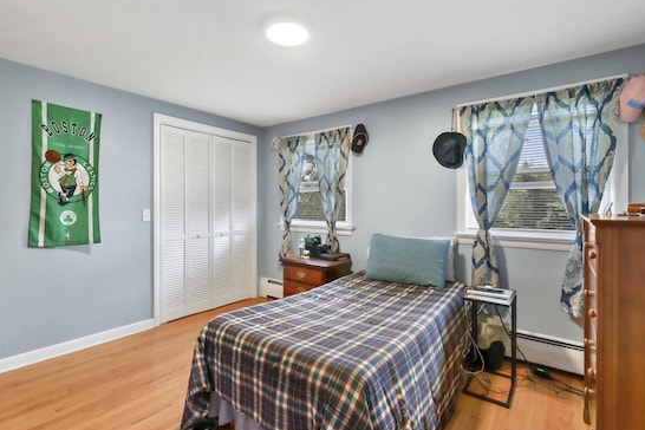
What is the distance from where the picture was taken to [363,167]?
3.57 metres

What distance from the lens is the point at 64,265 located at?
111 inches

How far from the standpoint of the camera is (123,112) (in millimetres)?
3160

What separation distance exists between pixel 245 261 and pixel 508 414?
327 cm

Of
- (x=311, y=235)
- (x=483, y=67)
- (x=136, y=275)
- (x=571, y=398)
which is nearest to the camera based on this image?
(x=571, y=398)

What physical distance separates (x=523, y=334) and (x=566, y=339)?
0.90ft

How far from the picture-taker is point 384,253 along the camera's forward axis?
2.88 meters

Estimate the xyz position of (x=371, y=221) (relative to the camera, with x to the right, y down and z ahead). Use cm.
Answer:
(53, 7, 353)

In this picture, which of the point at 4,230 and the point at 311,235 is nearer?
the point at 4,230

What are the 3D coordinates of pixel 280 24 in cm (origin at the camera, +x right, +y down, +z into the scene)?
(-25, -115, 198)

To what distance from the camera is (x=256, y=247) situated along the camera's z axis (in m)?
4.52

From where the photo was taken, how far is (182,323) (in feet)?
11.6

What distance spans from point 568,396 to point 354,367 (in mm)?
1849

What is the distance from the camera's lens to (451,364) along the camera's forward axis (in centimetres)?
205

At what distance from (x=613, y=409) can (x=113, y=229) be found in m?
3.66

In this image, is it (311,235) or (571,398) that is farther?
(311,235)

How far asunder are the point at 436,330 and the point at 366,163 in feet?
6.74

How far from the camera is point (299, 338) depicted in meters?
1.63

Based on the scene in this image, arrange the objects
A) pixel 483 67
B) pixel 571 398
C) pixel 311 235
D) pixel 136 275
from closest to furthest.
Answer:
pixel 571 398 → pixel 483 67 → pixel 136 275 → pixel 311 235

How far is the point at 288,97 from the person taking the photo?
3306 millimetres

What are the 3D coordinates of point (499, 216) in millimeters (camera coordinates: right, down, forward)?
(1505, 16, 2808)

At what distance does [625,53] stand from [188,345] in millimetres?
4116
